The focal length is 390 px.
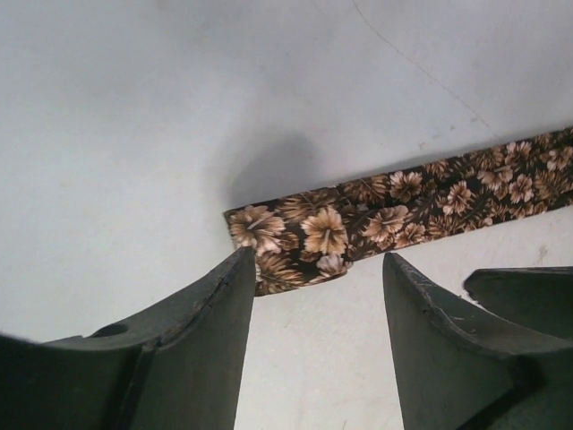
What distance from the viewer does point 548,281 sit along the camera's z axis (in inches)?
5.79

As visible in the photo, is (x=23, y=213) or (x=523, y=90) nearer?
(x=23, y=213)

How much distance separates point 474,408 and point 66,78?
0.211 metres

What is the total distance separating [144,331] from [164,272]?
150 mm

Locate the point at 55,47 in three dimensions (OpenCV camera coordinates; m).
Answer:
(-0.106, -0.077, 0.187)

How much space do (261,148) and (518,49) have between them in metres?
0.201

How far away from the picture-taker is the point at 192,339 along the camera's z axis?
81 mm

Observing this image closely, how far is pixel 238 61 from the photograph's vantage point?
0.210m

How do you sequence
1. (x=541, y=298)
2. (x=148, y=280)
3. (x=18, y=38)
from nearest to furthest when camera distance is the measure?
1. (x=541, y=298)
2. (x=18, y=38)
3. (x=148, y=280)

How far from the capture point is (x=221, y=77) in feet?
0.687

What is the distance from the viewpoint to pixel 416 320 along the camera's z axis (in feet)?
0.308

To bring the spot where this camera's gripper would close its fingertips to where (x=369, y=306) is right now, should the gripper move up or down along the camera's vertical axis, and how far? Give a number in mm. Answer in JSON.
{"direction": "down", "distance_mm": 46}

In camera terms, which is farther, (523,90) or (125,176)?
(523,90)

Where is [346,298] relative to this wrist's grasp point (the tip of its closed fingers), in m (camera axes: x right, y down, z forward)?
(0.030, 0.039, 0.109)

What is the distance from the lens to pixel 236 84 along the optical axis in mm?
212

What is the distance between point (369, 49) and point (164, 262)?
0.566ft

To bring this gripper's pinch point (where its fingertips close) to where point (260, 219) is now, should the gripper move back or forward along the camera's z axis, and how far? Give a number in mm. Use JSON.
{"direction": "forward", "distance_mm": 47}

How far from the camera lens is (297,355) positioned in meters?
0.256

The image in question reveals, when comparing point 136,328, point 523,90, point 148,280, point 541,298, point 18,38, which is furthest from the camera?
point 523,90

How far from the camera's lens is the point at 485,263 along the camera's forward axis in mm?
288

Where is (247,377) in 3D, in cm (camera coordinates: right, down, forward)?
(-2.4, 10.4, 24.8)

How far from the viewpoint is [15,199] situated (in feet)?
0.639

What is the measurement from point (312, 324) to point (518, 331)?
0.630 feet

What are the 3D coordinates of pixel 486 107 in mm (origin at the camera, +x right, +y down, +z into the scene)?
(143, -76, 261)

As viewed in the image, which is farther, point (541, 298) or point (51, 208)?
point (51, 208)

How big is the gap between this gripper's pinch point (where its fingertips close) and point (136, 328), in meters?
0.081
